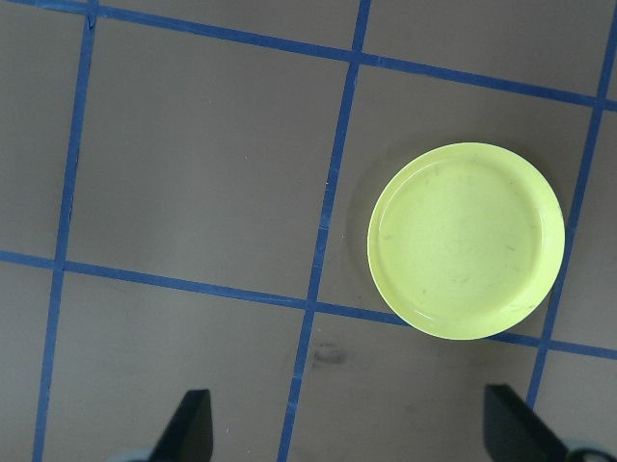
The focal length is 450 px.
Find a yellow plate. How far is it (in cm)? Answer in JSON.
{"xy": [466, 228], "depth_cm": 42.1}
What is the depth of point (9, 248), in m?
0.418
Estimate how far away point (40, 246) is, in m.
0.419
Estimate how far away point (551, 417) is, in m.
0.449
